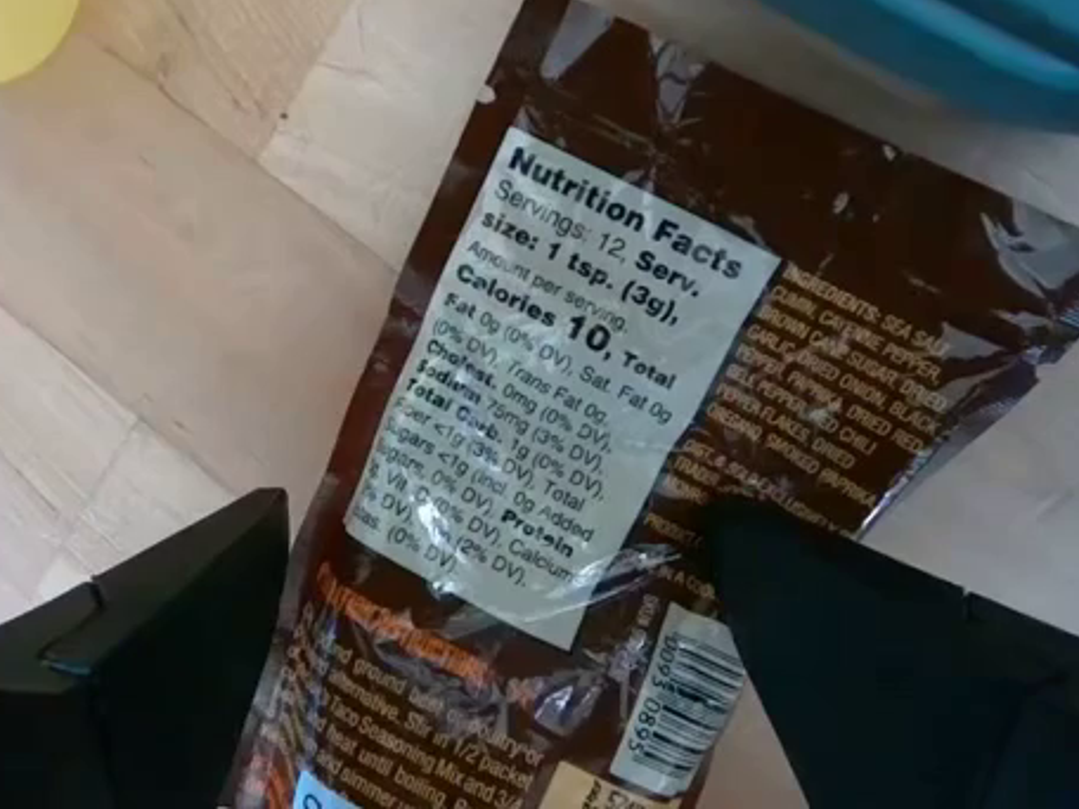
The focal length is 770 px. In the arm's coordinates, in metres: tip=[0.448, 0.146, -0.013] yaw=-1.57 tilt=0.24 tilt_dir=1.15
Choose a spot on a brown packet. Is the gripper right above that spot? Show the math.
Brown packet: pixel (635, 408)
Spot straight below the gripper: (499, 524)
Gap right in the image ≈ 0.017 m
Gap up in the image ≈ 0.020 m
Image right, in the arm's axes = (cos(yaw), sin(yaw)) = (cos(-1.57), sin(-1.57)) = (0.001, -1.000)
Image up, in the arm's axes = (-sin(yaw), cos(yaw)) = (1.000, 0.001)
Move = gap right × image right + gap up × image up = 0.017 × (0.001, -1.000) + 0.020 × (1.000, 0.001) = (0.020, -0.017) m
Goal = tip + move = (0.448, 0.146) + (0.020, -0.017) = (0.468, 0.129) m
Distance to move = √(0.020² + (-0.017)²) = 0.026 m
Lined up (within 0.02 m)? 0.026 ≥ 0.02, so no
